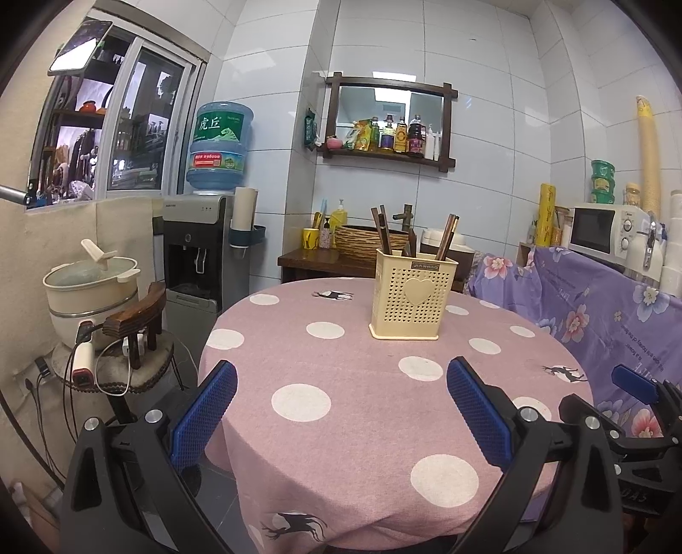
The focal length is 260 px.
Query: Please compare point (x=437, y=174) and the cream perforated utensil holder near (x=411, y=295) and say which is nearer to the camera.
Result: cream perforated utensil holder near (x=411, y=295)
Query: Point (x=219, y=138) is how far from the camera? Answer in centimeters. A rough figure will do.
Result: 83
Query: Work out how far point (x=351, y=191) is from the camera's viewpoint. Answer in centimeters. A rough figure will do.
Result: 143
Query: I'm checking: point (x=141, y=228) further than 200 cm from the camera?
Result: No
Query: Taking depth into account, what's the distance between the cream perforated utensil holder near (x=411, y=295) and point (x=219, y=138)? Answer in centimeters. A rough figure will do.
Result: 94
